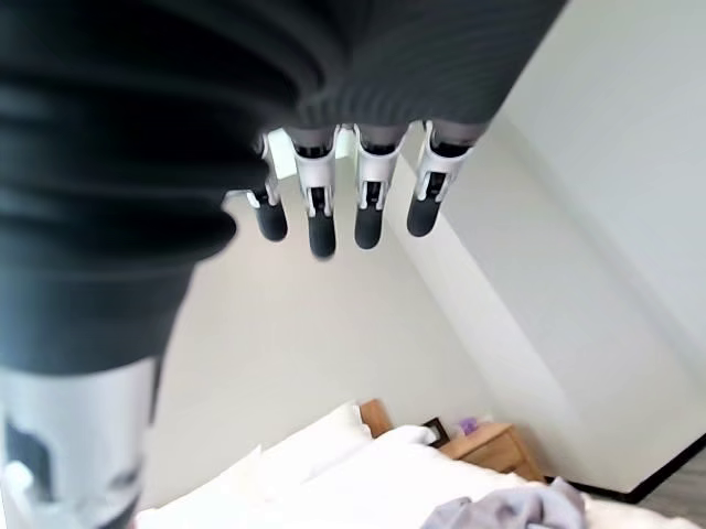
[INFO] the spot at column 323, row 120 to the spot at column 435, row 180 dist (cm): 7.8
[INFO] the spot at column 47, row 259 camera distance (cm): 5.0
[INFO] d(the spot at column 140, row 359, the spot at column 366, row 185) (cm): 12.1
